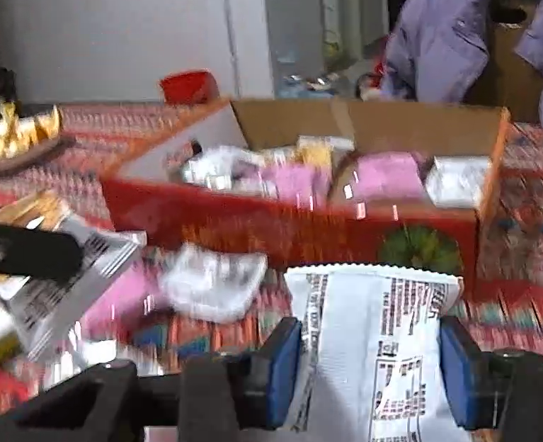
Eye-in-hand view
Input: In the actual world, the point at (39, 346) is how far from the point at (4, 264)? [cm] Return JSON.
Output: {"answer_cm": 3.6}
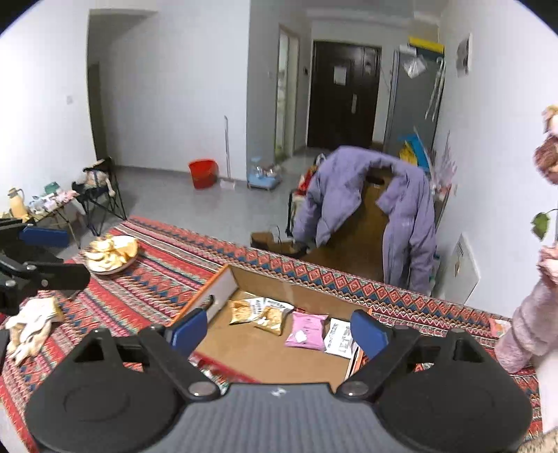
Input: In the actual world, the point at (268, 145) is how far from the point at (179, 46)? [cm] Return JSON.
Output: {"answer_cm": 177.1}
